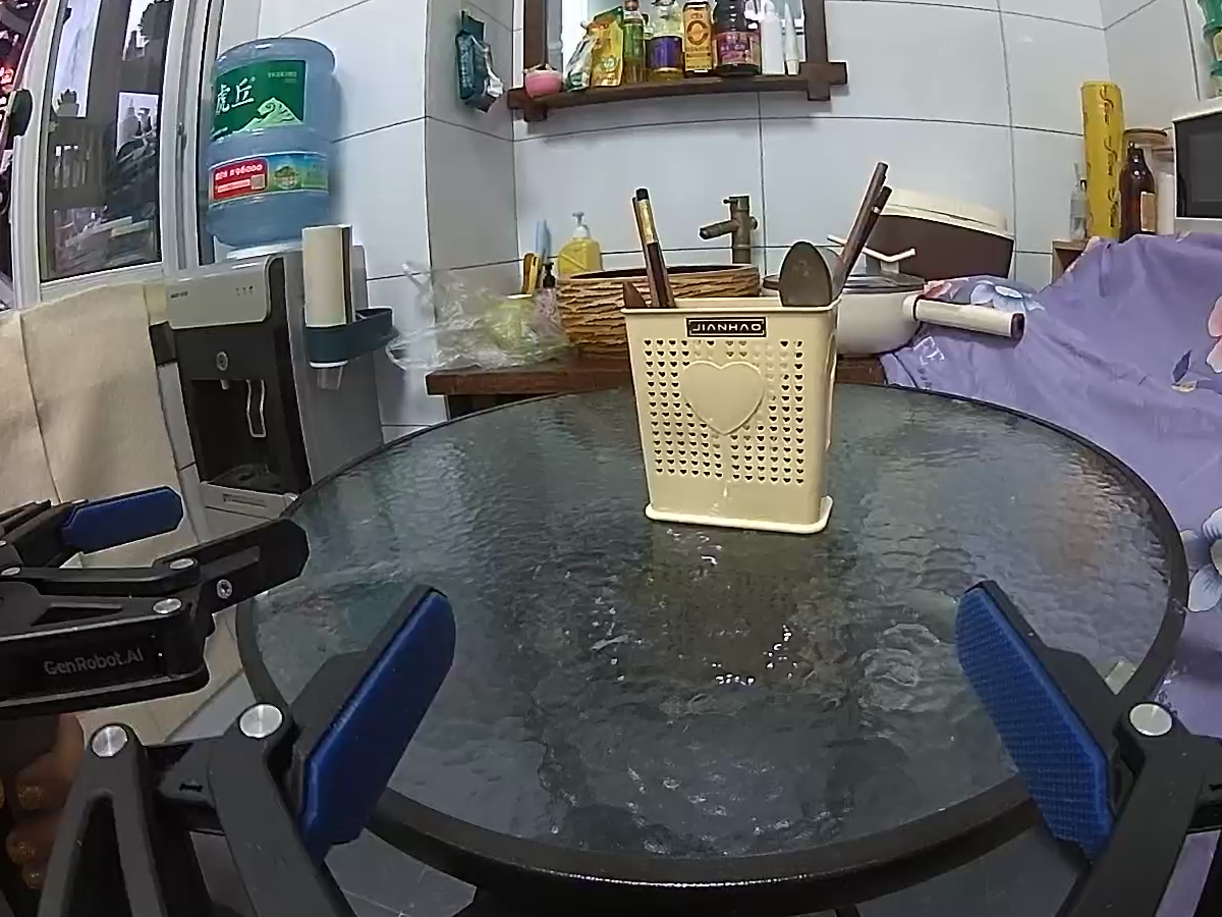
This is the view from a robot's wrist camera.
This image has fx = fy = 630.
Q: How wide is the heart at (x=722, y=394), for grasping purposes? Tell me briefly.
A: Looks like 0.053 m.
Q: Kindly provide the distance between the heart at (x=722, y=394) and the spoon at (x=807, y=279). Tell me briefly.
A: They're about 0.095 m apart.
